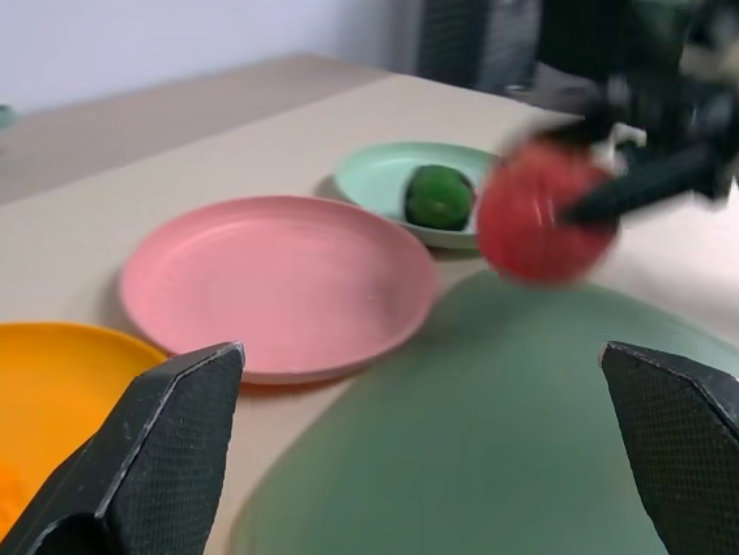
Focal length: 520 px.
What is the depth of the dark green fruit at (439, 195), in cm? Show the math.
True span ≈ 4.7 cm
Edge pixels: (434, 229), (444, 166)
Span in the image = √((444 − 434)² + (229 − 166)²) = 64 px
Distance = focal length × true span ÷ span in the image = 520 × 4.7 ÷ 64 = 38.2 cm
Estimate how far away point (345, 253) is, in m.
0.379
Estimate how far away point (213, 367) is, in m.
0.087
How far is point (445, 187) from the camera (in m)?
0.373
